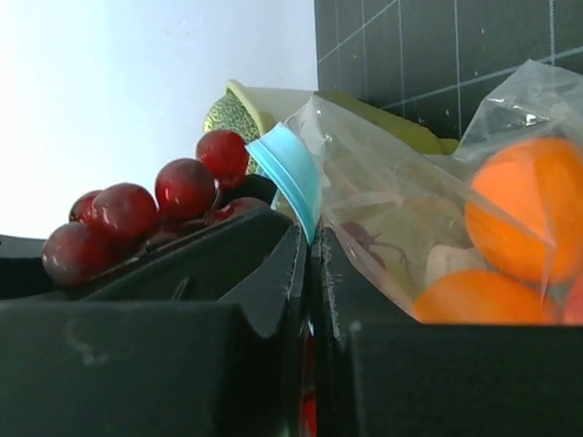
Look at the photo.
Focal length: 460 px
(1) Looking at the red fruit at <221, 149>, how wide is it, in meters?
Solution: The physical width of the red fruit at <221, 149> comes out to 0.021 meters.
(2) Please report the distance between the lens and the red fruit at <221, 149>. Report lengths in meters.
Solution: From the viewpoint of this photo, the red fruit at <221, 149> is 0.162 meters away.
